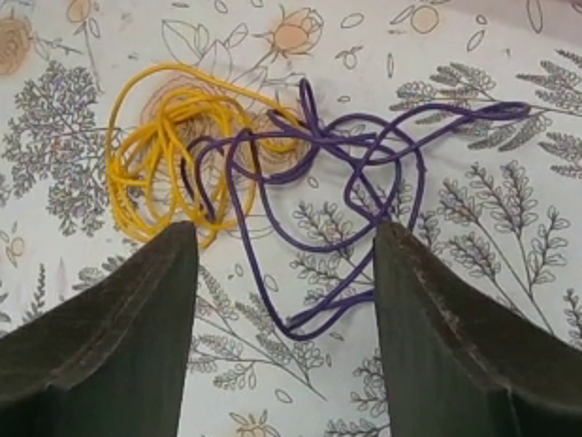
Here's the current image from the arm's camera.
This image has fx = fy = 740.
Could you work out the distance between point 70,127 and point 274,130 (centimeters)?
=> The direct distance between point 70,127 and point 274,130 works out to 10.9 cm.
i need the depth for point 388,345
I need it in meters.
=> The range from the camera to point 388,345 is 0.128 m.
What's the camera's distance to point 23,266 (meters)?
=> Relative to the camera, point 23,266 sits at a depth of 0.305 m.
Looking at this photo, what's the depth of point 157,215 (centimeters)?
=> The camera sees point 157,215 at a depth of 27.6 cm.
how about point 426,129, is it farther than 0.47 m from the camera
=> no
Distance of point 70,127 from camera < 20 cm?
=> no
